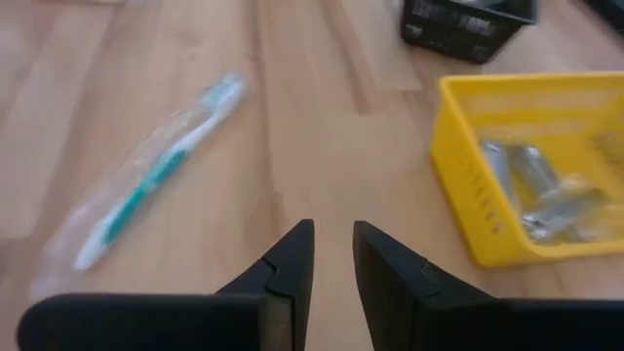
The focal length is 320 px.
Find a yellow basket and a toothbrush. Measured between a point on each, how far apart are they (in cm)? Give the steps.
Yellow basket: pixel (556, 111), depth ≈ 22.0 cm
Toothbrush: pixel (219, 101), depth ≈ 23.1 cm
Difference across the image ≈ 23.9 cm
Depth difference = 23.1 − 22.0 = 1.1 cm
Total distance = √(difference across the image² + depth difference²) = √(23.9² + 1.1²) = 23.9 cm
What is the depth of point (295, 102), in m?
0.251
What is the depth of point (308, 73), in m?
0.272
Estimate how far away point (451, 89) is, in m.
0.193
